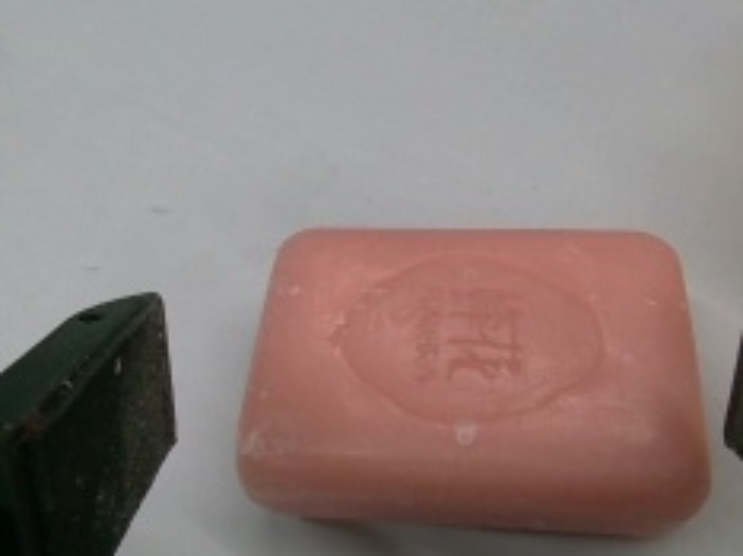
**Question:** The soap near (x=468, y=379) — how wide is it in reality? Roughly is fine. Don't use digits.
**Answer:** Two inches

**Question:** Give an estimate of the overall length of the soap near (x=468, y=379). Roughly is fine. Don't use digits.
**Answer:** Three inches

